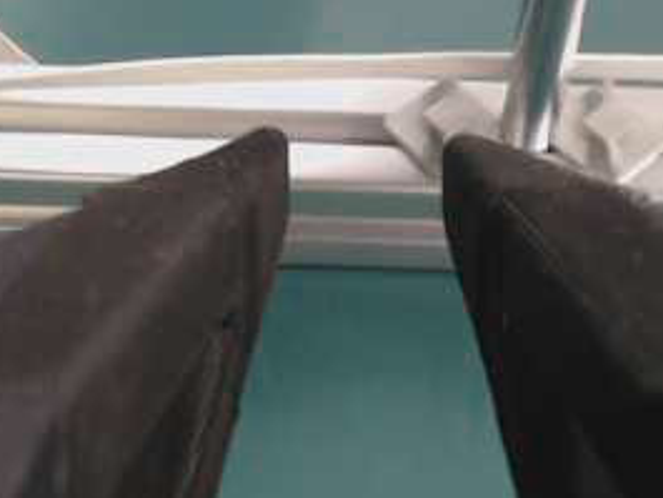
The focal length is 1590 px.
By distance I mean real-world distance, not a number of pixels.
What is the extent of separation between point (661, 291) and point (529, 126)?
0.24m

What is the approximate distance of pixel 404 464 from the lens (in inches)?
12.77

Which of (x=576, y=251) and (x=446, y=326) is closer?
(x=576, y=251)

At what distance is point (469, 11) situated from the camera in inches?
15.44

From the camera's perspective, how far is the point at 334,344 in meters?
0.34

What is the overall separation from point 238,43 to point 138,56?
24mm

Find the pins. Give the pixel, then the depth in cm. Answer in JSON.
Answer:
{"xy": [549, 46], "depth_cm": 30.5}

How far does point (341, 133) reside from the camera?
340 mm

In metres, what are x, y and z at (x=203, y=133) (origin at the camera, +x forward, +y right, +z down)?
(0.342, -0.027, -0.025)

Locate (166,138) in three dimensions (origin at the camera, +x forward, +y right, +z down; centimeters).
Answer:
(33.9, -3.5, -2.3)

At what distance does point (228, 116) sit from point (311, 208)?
0.087 ft

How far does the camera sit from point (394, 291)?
34.7 centimetres

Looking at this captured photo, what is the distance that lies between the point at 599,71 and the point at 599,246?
9.48 inches

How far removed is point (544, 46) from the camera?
305mm

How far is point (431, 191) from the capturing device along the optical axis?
32.8 centimetres

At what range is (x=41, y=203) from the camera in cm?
33.7
